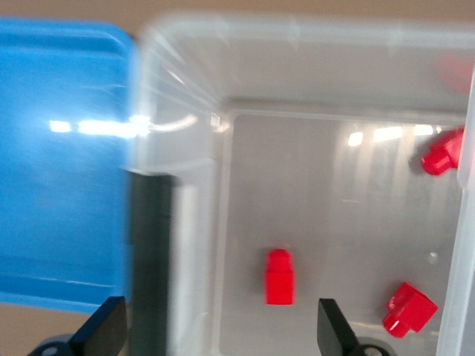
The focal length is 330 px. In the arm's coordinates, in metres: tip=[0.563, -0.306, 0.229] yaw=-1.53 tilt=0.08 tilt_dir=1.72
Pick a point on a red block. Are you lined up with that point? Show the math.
Red block: at (410, 307)
Going straight down, the gripper lands at: (248, 227)
Offset right in the image ≈ 0.180 m
Offset up in the image ≈ -0.085 m
Image right, in the arm's axes = (cos(yaw), sin(yaw)) = (cos(-1.53), sin(-1.53)) = (0.041, -0.999)
Image up, in the arm's axes = (-sin(yaw), cos(yaw)) = (0.999, 0.041)
Move = offset right × image right + offset up × image up = 0.180 × (0.041, -0.999) + (-0.085) × (0.999, 0.041) = (-0.078, -0.183) m
Target = tip + move = (0.563, -0.306) + (-0.078, -0.183) = (0.485, -0.489) m
Distance to move = √((-0.078)² + (-0.183)²) = 0.199 m
Lined up (within 0.02 m)? 0.199 ≥ 0.02, so no
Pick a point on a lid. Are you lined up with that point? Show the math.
Lid: at (51, 133)
Going straight down, the gripper lands at: (248, 227)
Offset right in the image ≈ -0.236 m
Offset up in the image ≈ 0.118 m
Image right, in the arm's axes = (cos(yaw), sin(yaw)) = (cos(-1.53), sin(-1.53)) = (0.041, -0.999)
Image up, in the arm's axes = (-sin(yaw), cos(yaw)) = (0.999, 0.041)
Move = offset right × image right + offset up × image up = -0.236 × (0.041, -0.999) + 0.118 × (0.999, 0.041) = (0.108, 0.241) m
Target = tip + move = (0.563, -0.306) + (0.108, 0.241) = (0.671, -0.065) m
Distance to move = √(0.108² + 0.241²) = 0.264 m
Lined up (within 0.02 m)? 0.264 ≥ 0.02, so no
